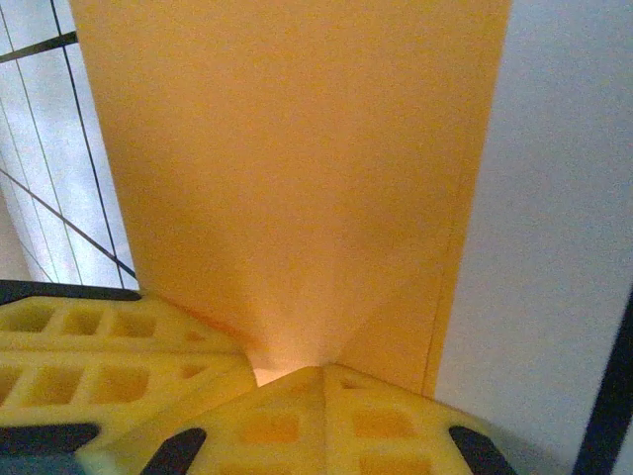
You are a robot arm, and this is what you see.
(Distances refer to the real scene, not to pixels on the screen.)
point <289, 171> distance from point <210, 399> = 53 millimeters
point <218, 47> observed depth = 79 millimeters
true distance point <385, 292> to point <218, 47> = 59 millimeters
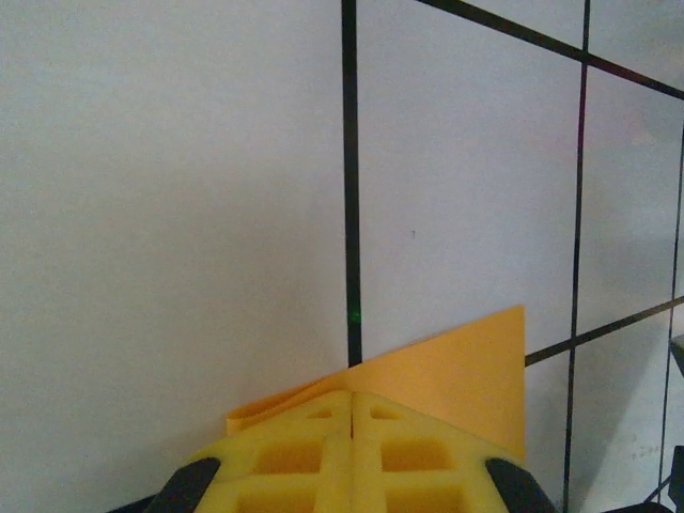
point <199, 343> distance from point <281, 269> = 20 millimeters
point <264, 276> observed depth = 81 millimeters
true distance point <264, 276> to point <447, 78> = 68 millimeters
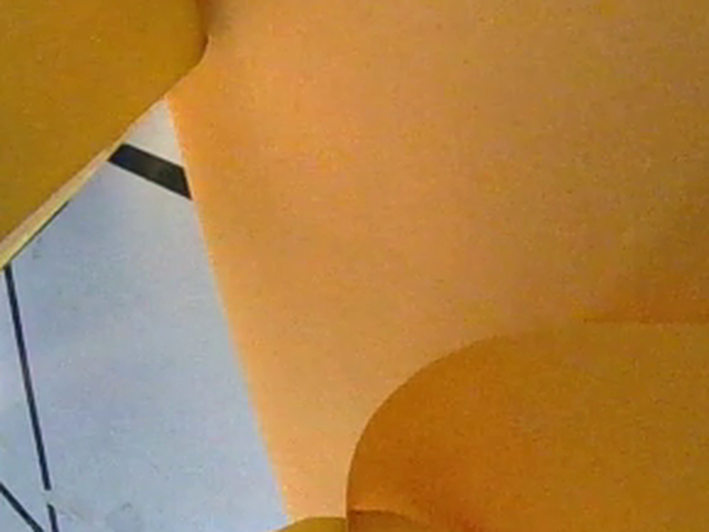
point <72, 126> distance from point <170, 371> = 59 millimeters
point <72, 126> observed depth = 85 millimeters
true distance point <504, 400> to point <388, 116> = 27 millimeters
